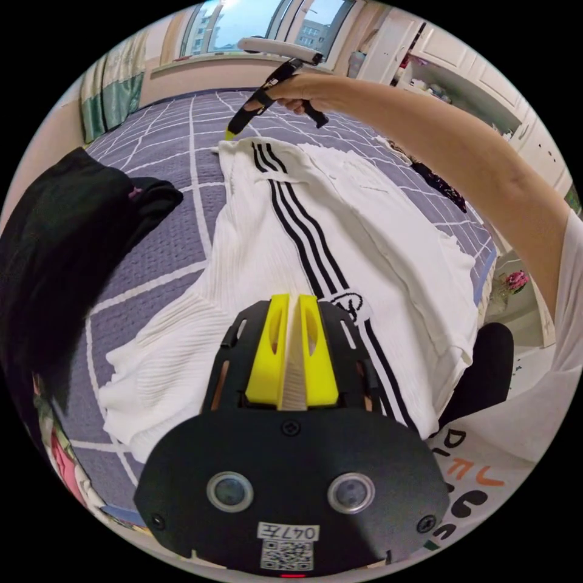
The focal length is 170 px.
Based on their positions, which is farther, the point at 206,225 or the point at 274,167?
the point at 274,167

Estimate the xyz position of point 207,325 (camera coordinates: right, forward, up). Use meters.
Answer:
(-0.073, 0.133, -0.025)

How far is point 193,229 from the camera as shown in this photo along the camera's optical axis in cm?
17.9

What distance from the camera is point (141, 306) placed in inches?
5.24

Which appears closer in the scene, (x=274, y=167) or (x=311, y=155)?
(x=274, y=167)

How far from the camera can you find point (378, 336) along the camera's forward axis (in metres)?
0.180

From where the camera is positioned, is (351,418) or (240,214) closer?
(351,418)

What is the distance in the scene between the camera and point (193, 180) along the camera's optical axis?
8.24 inches

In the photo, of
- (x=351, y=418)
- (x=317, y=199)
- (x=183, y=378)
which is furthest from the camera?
(x=317, y=199)

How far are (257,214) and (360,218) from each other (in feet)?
0.564

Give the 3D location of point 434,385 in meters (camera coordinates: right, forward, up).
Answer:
(0.198, 0.169, -0.127)

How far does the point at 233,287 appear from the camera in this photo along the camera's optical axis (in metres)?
0.160

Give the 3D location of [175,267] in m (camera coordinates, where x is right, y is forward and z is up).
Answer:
(-0.128, 0.157, 0.030)

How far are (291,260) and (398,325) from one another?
0.160 meters

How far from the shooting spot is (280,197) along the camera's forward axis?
0.764 ft

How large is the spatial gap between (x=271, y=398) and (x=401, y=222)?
390mm

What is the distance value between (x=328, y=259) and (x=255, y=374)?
17.0cm

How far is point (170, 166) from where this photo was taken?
0.214m

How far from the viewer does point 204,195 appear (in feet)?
0.666

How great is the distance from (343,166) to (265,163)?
204 millimetres

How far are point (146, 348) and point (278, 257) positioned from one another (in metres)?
0.162

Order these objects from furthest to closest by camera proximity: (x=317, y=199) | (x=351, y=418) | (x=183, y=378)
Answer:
(x=317, y=199), (x=183, y=378), (x=351, y=418)

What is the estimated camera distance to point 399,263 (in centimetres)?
24.3
